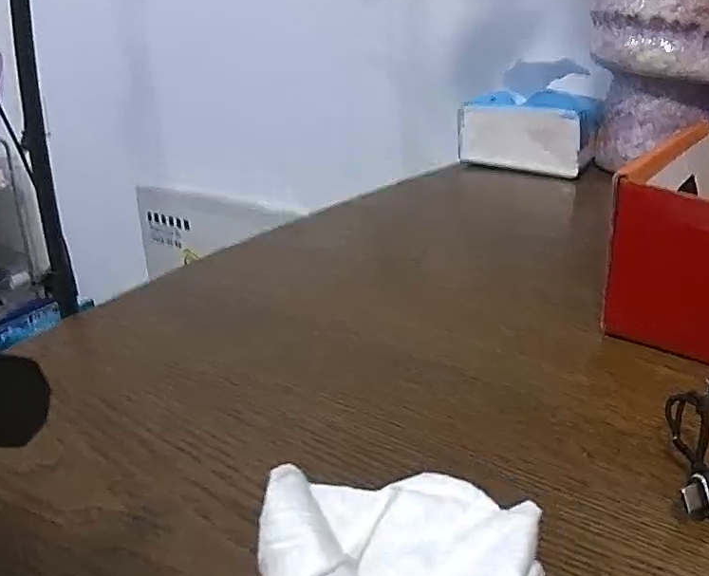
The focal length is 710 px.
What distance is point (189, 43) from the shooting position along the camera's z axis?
3.433 feet

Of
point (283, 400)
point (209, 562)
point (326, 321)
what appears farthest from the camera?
point (326, 321)

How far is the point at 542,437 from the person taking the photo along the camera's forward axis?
0.764 ft

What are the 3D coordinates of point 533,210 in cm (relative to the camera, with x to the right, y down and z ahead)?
(12.2, -5.6, 47.6)

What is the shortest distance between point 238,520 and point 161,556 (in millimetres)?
26

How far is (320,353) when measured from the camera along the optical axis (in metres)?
0.30

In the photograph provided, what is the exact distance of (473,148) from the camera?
0.59 m

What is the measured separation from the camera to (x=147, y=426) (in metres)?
0.25

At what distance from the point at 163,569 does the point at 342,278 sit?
21.1 cm

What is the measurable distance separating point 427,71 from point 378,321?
55.5 cm

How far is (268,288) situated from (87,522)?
181 millimetres

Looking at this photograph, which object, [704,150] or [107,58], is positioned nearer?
[704,150]

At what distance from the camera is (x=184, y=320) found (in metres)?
0.34

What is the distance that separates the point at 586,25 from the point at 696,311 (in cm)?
48.6

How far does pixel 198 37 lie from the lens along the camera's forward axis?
1032 millimetres

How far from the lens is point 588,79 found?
1.979 feet

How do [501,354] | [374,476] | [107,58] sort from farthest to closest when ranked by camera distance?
[107,58]
[501,354]
[374,476]

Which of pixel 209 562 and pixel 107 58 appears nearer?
pixel 209 562

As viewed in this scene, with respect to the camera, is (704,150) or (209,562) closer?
(209,562)

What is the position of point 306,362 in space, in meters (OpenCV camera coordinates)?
(-0.020, 0.031, 0.289)

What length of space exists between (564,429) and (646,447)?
0.099 feet

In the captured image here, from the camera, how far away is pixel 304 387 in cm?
27.2

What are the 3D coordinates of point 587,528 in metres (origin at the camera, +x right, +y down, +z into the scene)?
(0.068, 0.069, 0.190)
